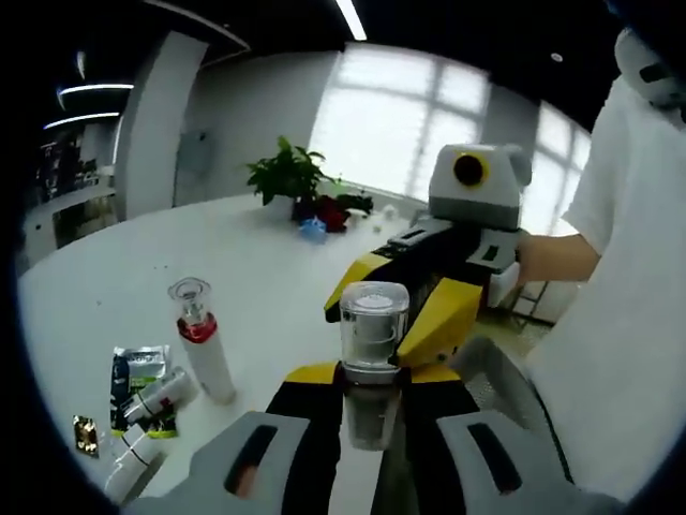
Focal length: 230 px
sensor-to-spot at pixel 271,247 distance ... 69.6 cm.
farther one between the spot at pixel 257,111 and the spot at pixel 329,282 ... The spot at pixel 257,111.
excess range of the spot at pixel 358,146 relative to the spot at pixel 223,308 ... 165.7 cm.
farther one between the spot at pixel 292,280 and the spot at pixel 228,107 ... The spot at pixel 228,107.
